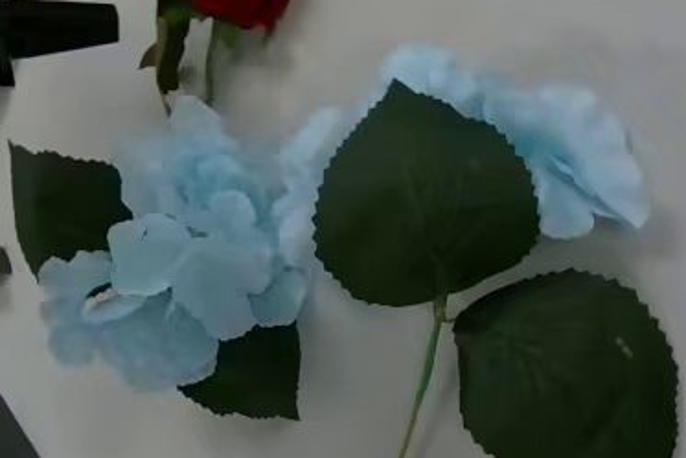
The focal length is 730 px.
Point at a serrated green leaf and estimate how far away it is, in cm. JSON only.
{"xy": [569, 376], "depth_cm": 28.4}
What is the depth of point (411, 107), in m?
0.282
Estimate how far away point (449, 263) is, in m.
0.269
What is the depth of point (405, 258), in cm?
27.3
